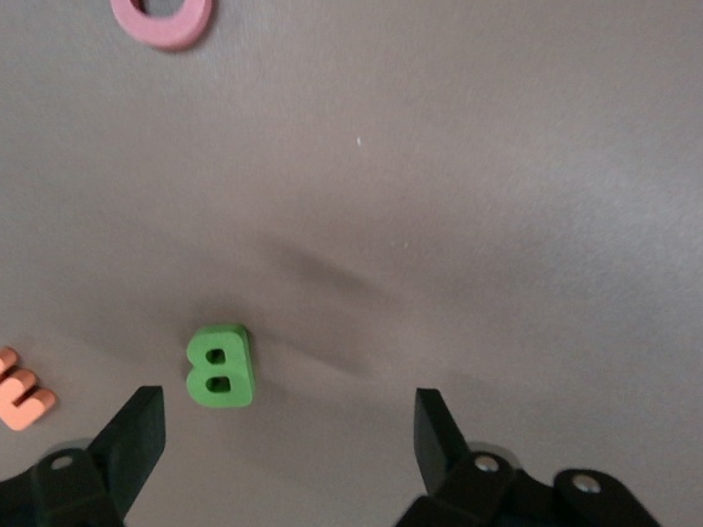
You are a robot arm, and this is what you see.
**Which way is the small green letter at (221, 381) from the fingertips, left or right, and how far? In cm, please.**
Left 2.8 cm.

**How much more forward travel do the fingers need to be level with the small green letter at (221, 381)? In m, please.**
Roughly 0.021 m.

